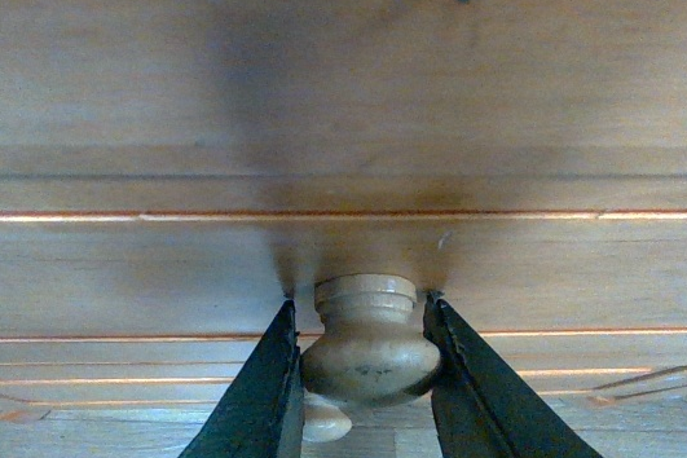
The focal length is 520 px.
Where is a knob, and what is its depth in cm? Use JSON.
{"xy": [370, 346], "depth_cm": 7.6}
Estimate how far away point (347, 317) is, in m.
0.082
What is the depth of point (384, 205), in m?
0.063
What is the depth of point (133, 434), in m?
0.413
